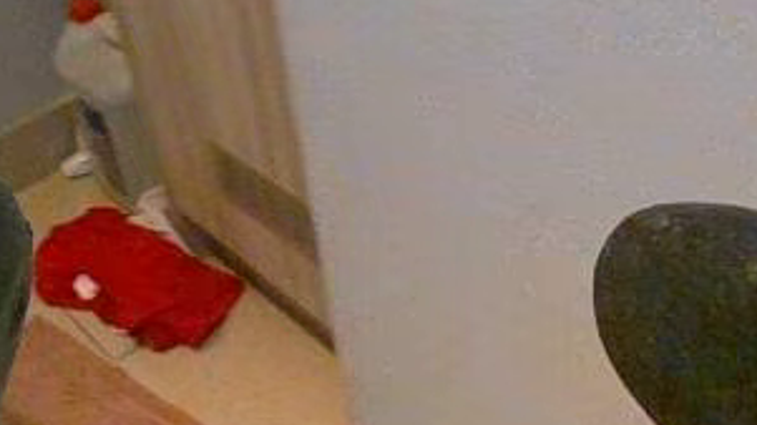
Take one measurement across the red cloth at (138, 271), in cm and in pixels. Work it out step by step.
True size ≈ 12.4 cm
Edge pixels: (111, 328), (159, 231)
Size in the image = √((159 - 111)² + (328 - 231)²) = 108 px
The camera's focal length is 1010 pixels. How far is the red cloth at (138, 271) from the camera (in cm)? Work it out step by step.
Distance from the camera = focal length · true size / size in the image = 1010 · 12.4 / 108 = 116.0 cm
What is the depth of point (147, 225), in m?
1.18
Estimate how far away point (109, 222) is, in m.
1.19
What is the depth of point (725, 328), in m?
0.08
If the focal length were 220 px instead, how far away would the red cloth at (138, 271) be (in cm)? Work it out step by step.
Distance from the camera = focal length · true size / size in the image = 220 · 12.4 / 108 = 25.3 cm
